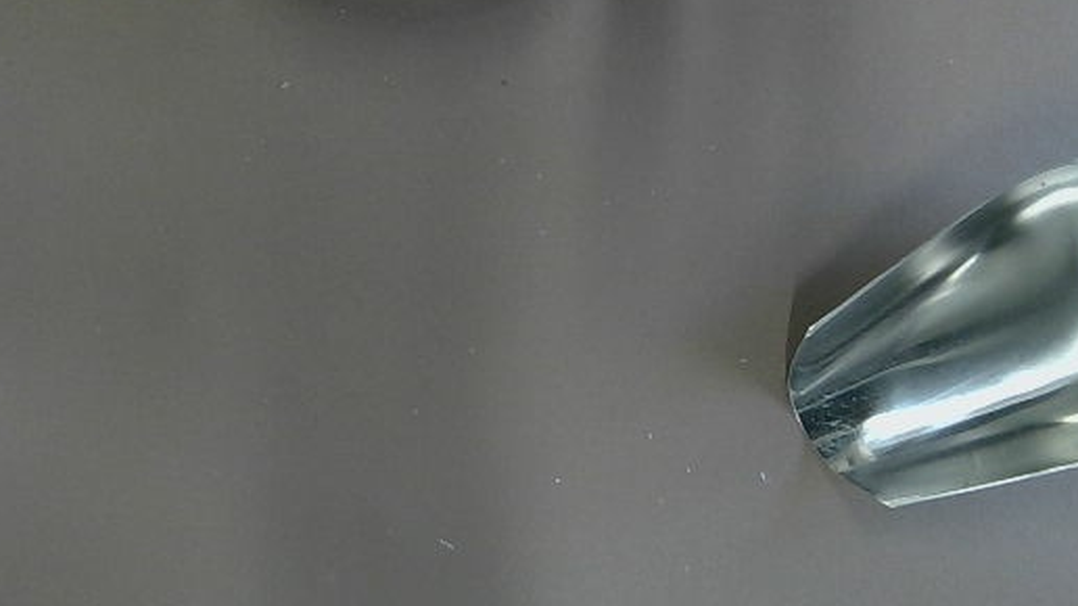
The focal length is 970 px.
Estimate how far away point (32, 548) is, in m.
0.352
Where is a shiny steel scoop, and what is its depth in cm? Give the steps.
Pixel: (1064, 329)
Opposite edges: (1004, 194), (1072, 464)
Size in the image = sqrt((1072 - 1004)^2 + (464 - 194)^2) = 278 px
Real size ≈ 9.6 cm
Depth = focal length * real size / size in the image = 970 * 9.6 / 278 = 33.5 cm
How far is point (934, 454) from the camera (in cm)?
33.7
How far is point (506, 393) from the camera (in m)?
0.351
